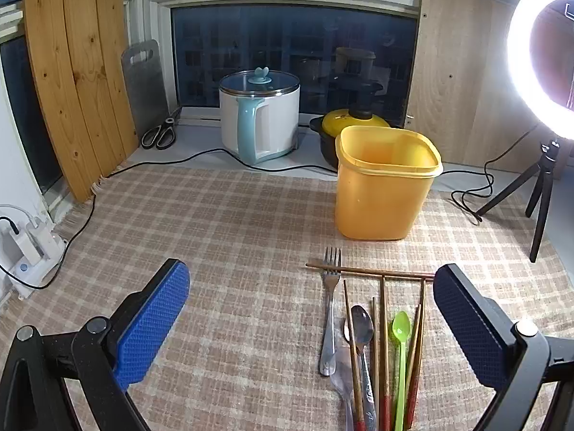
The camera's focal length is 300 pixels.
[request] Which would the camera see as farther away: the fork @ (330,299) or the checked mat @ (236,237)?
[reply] checked mat
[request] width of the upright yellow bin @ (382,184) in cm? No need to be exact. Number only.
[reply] 13
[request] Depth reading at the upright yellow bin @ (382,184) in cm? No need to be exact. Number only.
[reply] 37
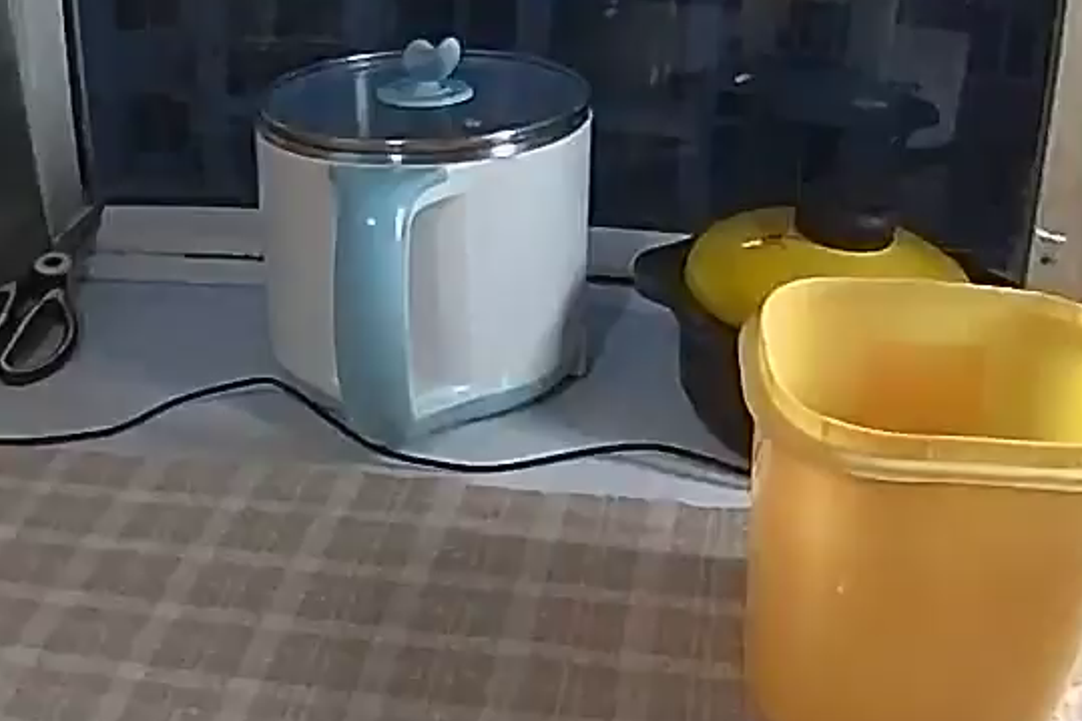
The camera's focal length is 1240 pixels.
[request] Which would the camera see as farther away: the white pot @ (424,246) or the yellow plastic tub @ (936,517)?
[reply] white pot
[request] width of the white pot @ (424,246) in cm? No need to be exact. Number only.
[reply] 16
